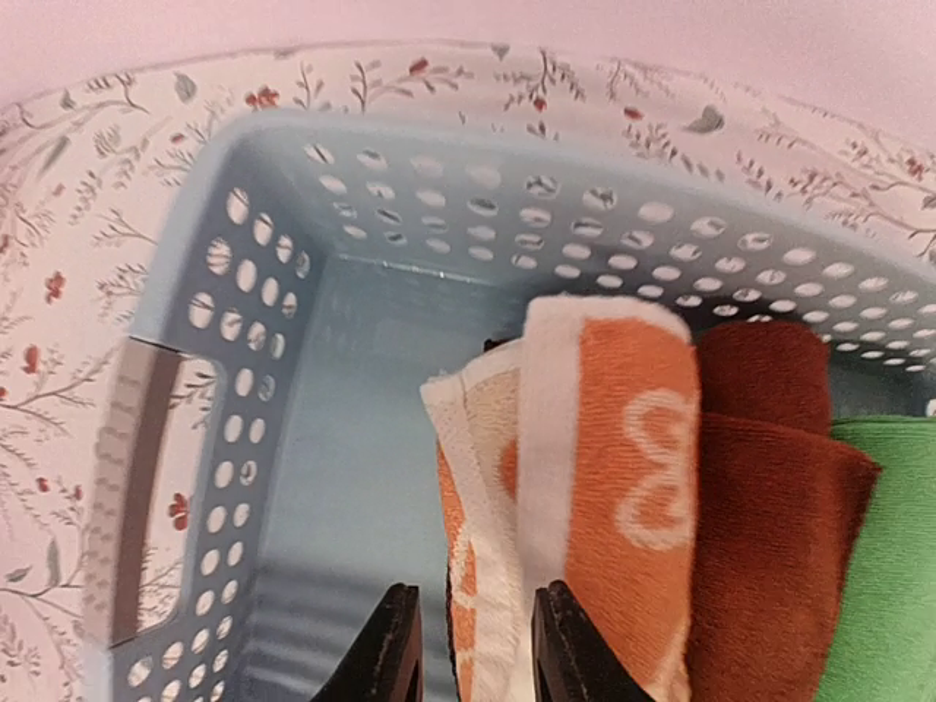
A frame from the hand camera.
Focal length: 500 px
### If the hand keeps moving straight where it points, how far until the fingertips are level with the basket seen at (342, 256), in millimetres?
119 millimetres.

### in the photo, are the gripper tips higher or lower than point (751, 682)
Higher.

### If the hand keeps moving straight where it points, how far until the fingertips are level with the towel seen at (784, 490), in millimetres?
25 millimetres.

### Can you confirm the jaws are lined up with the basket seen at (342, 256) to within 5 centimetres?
No.

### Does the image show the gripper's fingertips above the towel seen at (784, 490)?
No.

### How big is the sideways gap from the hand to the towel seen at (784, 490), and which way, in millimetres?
Right 86 millimetres.

